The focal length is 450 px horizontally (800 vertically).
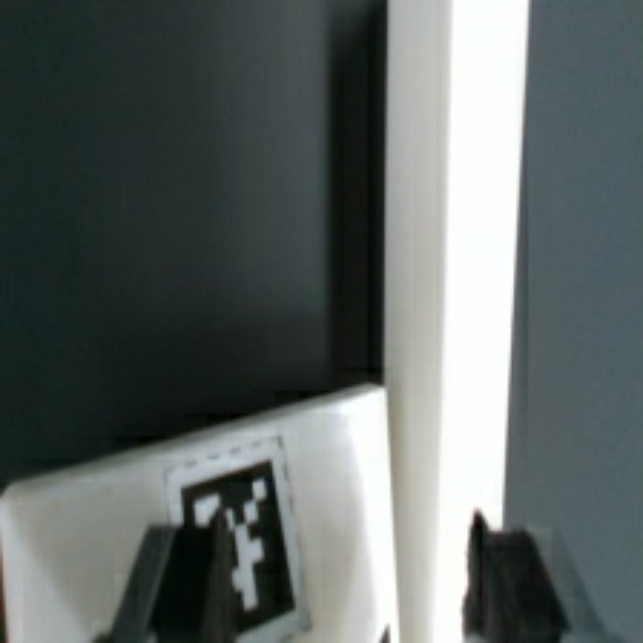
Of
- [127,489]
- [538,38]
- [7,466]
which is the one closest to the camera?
[127,489]

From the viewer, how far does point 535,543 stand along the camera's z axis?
82 mm

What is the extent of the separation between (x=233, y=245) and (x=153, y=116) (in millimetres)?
26

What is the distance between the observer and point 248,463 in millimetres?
92

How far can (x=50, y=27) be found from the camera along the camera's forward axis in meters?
0.098

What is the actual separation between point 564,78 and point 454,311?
0.074 meters

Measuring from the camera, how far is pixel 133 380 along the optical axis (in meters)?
0.114

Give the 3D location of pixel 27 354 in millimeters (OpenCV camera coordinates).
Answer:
(-69, 5, 105)

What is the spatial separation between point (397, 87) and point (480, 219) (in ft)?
0.099

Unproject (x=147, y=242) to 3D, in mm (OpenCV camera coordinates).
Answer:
(-43, -10, 111)

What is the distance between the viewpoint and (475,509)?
4.66 inches

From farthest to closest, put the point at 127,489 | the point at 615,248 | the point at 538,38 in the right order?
the point at 615,248 > the point at 538,38 > the point at 127,489

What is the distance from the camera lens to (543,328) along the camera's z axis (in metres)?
0.160

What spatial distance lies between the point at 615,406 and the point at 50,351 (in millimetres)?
193

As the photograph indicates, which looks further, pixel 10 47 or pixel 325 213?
pixel 325 213

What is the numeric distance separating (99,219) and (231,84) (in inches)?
1.41

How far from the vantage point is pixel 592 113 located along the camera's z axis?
15.4 centimetres

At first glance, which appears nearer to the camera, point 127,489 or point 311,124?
point 127,489

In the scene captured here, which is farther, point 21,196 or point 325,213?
point 325,213

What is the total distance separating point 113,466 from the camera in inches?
3.37

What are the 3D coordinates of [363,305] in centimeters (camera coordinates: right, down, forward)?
(1.1, -0.2, 13.4)

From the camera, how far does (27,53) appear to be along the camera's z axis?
9.7 cm

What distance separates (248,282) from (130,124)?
1.38 inches
